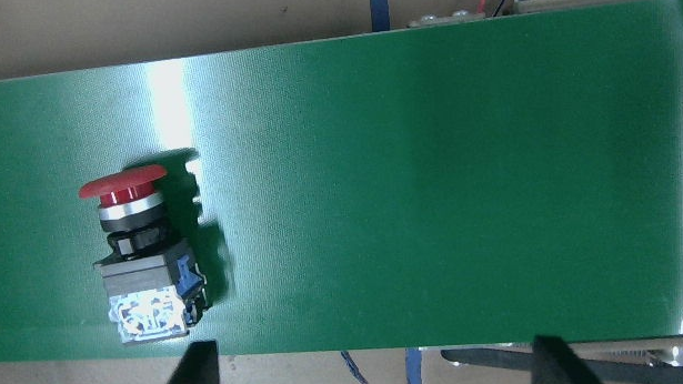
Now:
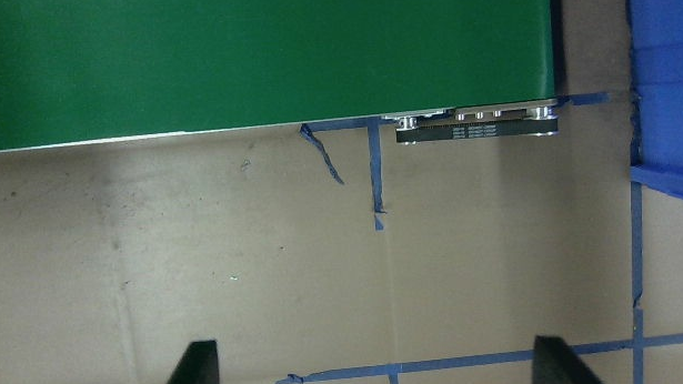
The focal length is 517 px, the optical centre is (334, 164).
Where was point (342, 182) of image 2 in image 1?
[365, 382]
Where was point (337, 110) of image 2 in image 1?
[343, 336]
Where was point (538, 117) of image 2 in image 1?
[675, 361]
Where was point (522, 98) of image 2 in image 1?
[649, 334]
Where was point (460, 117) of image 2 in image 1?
hidden
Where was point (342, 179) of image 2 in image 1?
[365, 378]
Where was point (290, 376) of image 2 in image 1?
out of view
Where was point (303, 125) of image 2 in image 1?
hidden
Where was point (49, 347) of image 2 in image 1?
out of view
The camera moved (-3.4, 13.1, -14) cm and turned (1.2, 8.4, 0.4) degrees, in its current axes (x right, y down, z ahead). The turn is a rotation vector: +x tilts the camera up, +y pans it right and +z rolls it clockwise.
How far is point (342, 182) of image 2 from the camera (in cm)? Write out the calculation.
In image 1: (365, 382)
Lens distortion: small
Corrected for the turn = (365, 382) rotated by (-1.2, -8.4, -0.4) degrees = (291, 395)
Parallax in y = 395 − 182 = 213 px
Pixels from centre = 395 − 164 = 231 px
Depth = (focal length × move down − pixels from centre × move ahead) ÷ parallax = (517 × 13.1 − 231 × (-14)) ÷ 213 = (6772.7 − (-3234)) ÷ 213 = 10006.7 ÷ 213 = 47.0 cm
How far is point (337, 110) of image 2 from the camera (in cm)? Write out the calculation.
In image 1: (343, 336)
Lens distortion: small
Corrected for the turn = (343, 336) rotated by (-1.2, -8.4, -0.4) degrees = (268, 350)
Parallax in y = 350 − 110 = 240 px
Pixels from centre = 350 − 164 = 186 px
Depth = (focal length × move down − pixels from centre × move ahead) ÷ parallax = (517 × 13.1 − 186 × (-14)) ÷ 240 = (6772.7 − (-2604)) ÷ 240 = 9376.7 ÷ 240 = 39.1 cm
